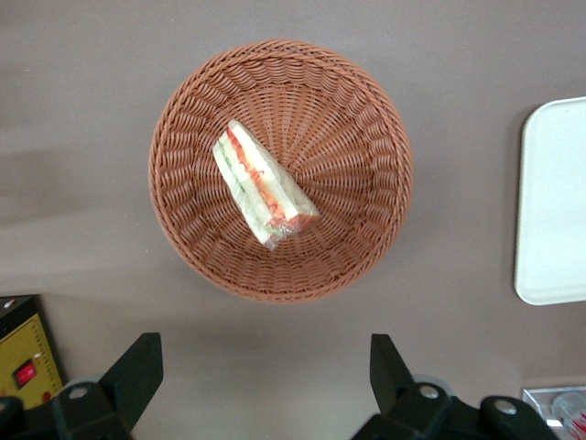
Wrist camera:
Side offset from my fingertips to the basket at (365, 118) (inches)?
3.6 in right, approximately.

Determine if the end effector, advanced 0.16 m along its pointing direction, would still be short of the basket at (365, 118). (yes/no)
yes

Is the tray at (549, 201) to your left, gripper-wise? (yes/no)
no

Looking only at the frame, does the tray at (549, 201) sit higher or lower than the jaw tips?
In the frame, the tray at (549, 201) appears higher than the jaw tips.

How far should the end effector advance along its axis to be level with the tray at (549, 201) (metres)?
Roughly 0.291 m ahead of the tips.

